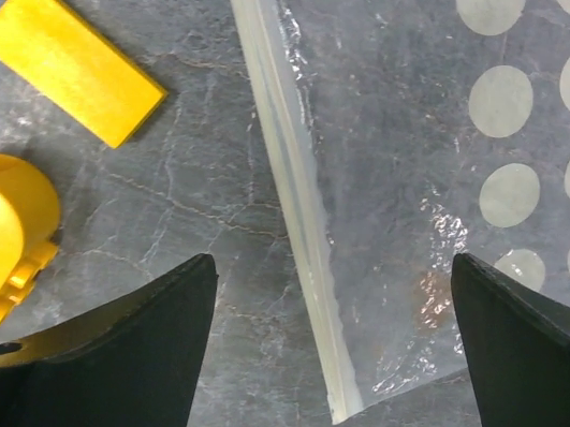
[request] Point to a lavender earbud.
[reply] There isn't a lavender earbud in this view.
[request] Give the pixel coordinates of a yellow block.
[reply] (68, 63)
